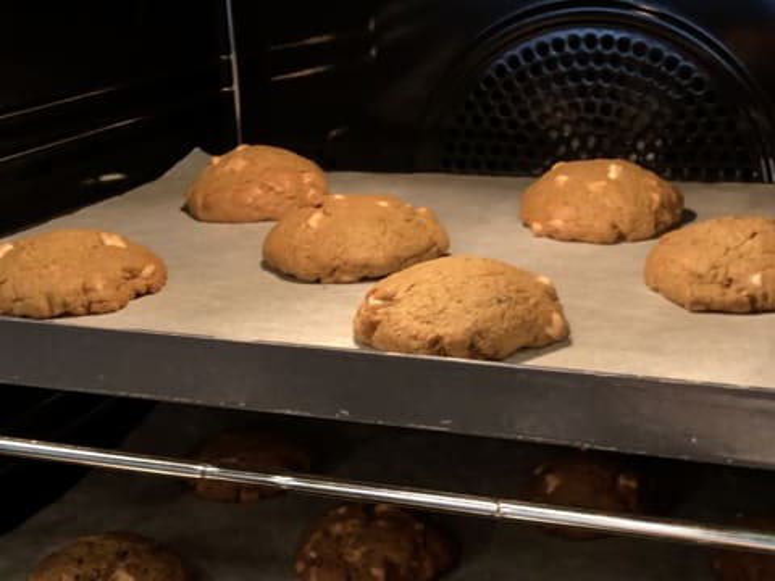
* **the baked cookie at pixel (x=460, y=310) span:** 8.5 cm
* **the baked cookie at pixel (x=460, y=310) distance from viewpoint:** 70.7 cm
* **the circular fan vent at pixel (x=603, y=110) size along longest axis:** 16.1 cm
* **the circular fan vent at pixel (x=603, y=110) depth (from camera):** 92.1 cm
